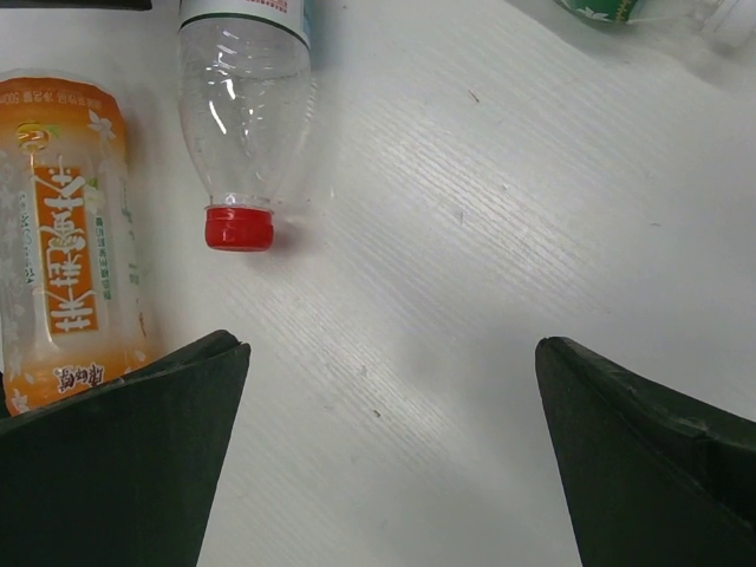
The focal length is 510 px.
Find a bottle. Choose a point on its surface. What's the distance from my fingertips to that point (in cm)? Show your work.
Where the fingertips would meet: at (389, 343), depth ≈ 14.9 cm
Bottle: at (243, 36), depth ≈ 22.6 cm
Ahead = object depth - fingertip depth = 22.6 - 14.9 = 7.7 cm
Right of the fingertips ≈ -6.6 cm
Down from the fingertips ≈ -12.7 cm
Distance = √(ahead² + right² + down²) = √(7.7² + (-6.6)² + (-12.7)²) = 16.3 cm
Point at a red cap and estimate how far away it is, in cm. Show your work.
Location: (240, 225)
Opposite edges: (206, 228), (273, 228)
Span in pixels = 273 - 206 = 67 px
Actual span ≈ 3.1 cm
Depth = focal length · actual span / span in pixels = 510 · 3.1 / 67 = 23.6 cm
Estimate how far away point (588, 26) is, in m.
0.250
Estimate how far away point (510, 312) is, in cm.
25.2
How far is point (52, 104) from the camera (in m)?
0.248
